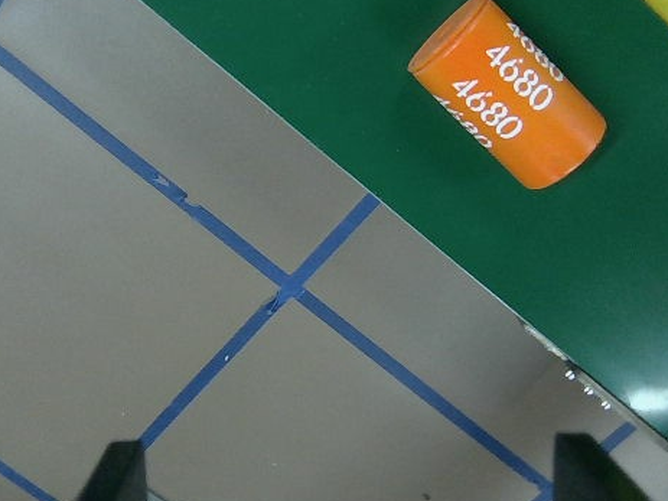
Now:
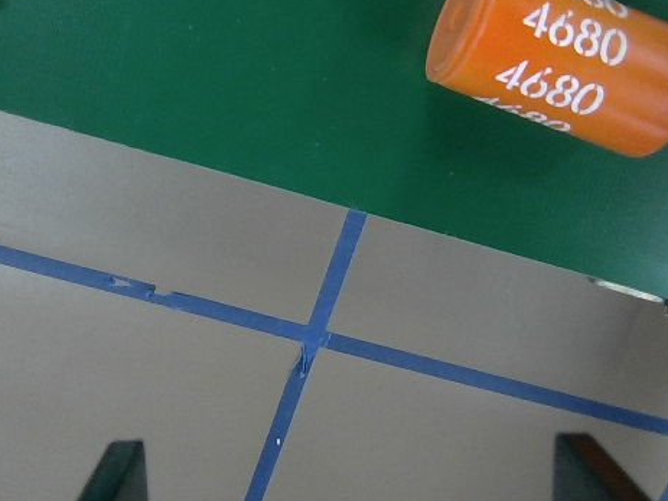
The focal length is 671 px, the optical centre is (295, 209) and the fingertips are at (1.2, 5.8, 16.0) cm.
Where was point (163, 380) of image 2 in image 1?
[159, 270]
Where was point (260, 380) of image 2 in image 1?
[234, 303]
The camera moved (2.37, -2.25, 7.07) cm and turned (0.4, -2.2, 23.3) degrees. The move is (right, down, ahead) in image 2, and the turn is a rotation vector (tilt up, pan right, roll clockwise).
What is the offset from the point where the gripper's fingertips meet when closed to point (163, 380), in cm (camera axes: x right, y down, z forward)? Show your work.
In image 1: (159, 270)
Lens distortion: small
Corrected for the turn = (159, 270) rotated by (-0.4, 2.2, -23.3) degrees = (221, 318)
Parallax in y = 318 - 380 = -62 px
Pixels from centre = 318 - 209 = 109 px
Depth = (focal length * move down - pixels from centre * move ahead) / parallax = (671 * (-2.25) - 109 * 7.07) / (-62) = (-1509.75 - 770.63) / (-62) = -2280.38 / (-62) = 36.8 cm
Right of the camera = (x - centre x) * depth / focal length = (163 - 295) * 36.8 / 671 = -7.2 cm
Down from the camera = (y - centre y) * depth / focal length = (380 - 209) * 36.8 / 671 = 9.4 cm
Offset = (right, down, depth) - fingertips = (-7.2, 9.4, 36.8) - (1.2, 5.8, 16.0) = (-8.4, 3.6, 20.8) cm
Is that point where the fingertips would close? no
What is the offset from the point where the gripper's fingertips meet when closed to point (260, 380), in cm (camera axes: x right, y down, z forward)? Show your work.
In image 1: (234, 303)
Lens distortion: small
Corrected for the turn = (234, 303) rotated by (-0.4, 2.2, -23.3) degrees = (302, 319)
Parallax in y = 319 - 380 = -61 px
Pixels from centre = 319 - 209 = 110 px
Depth = (focal length * move down - pixels from centre * move ahead) / parallax = (671 * (-2.25) - 110 * 7.07) / (-61) = (-1509.75 - 777.7) / (-61) = -2287.45 / (-61) = 37.5 cm
Right of the camera = (x - centre x) * depth / focal length = (260 - 295) * 37.5 / 671 = -2.0 cm
Down from the camera = (y - centre y) * depth / focal length = (380 - 209) * 37.5 / 671 = 9.6 cm
Offset = (right, down, depth) - fingertips = (-2.0, 9.6, 37.5) - (1.2, 5.8, 16.0) = (-3.2, 3.8, 21.5) cm
Is that point where the fingertips would close? no
